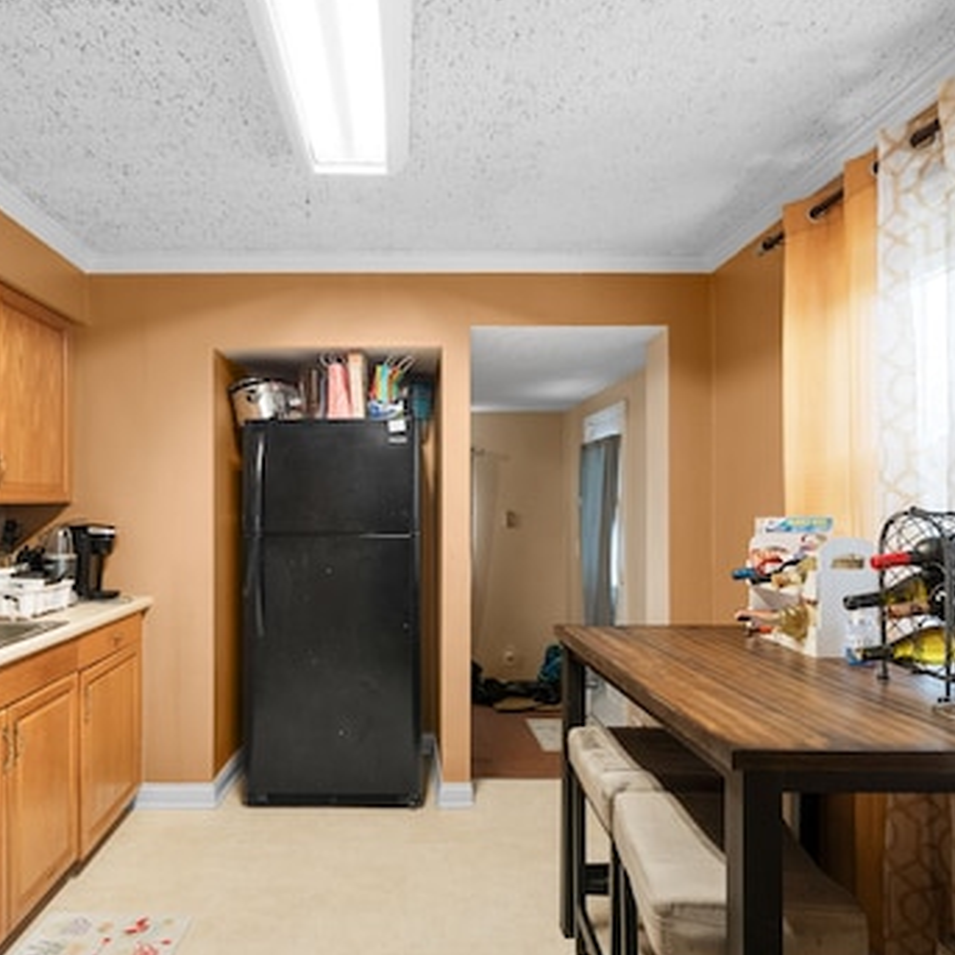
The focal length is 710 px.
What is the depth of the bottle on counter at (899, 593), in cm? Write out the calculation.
Opposite edges: (844, 608), (934, 578)
Physical size ~ 20.0 cm
Size in the image = sqrt((934 - 844)**2 + (608 - 578)**2) = 95 px
Distance from the camera = focal length * physical size / size in the image = 710 * 20.0 / 95 = 149.5 cm
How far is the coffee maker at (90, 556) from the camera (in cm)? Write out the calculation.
Opposite edges: (93, 523), (93, 600)
Physical size ~ 33.6 cm
Size in the image = 600 - 523 = 77 px
Distance from the camera = focal length * physical size / size in the image = 710 * 33.6 / 77 = 309.8 cm
